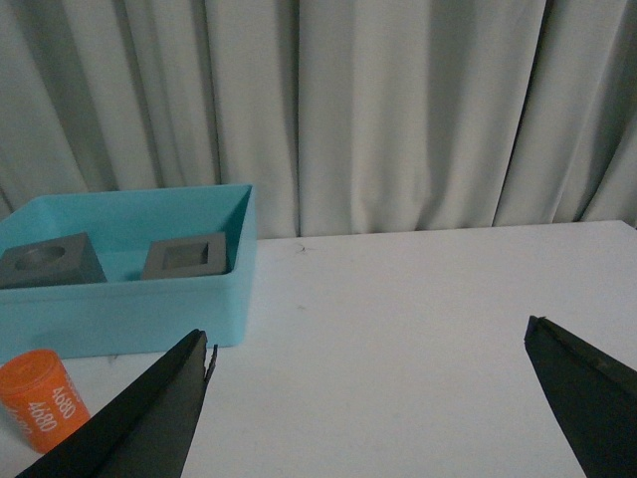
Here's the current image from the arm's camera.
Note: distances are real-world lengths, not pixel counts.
[request] The spot at pixel (200, 40) and the spot at pixel (580, 431): distance?
[reply] about 21.3 inches
[request] Depth reading at the spot at pixel (24, 372)?
[reply] about 12.4 inches
[request] the spot at pixel (200, 40) vs the spot at pixel (294, 203), which is further away
[reply] the spot at pixel (294, 203)
[request] Does the spot at pixel (50, 365) appear deeper in the image than the spot at pixel (207, 319)? Return a boolean.
[reply] false
